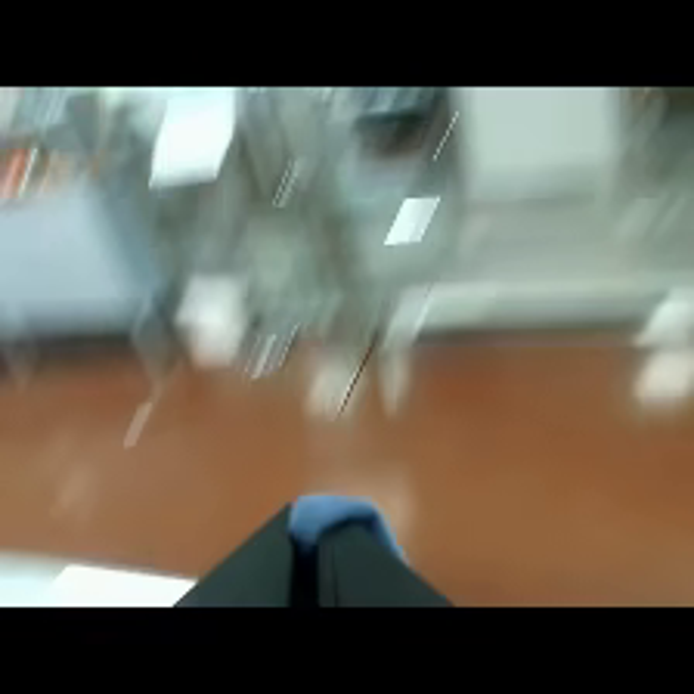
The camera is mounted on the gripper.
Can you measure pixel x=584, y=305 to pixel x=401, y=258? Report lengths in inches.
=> The distance is about 11.8 in.
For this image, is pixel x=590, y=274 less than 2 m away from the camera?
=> Yes.
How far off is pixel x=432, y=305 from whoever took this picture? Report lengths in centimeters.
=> It's roughly 120.8 cm from the lens.
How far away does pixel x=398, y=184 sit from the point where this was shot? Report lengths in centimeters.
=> Depth: 112.7 cm.
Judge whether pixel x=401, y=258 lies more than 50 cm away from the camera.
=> Yes.
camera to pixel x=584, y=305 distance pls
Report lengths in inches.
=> Estimated at 44.2 in.
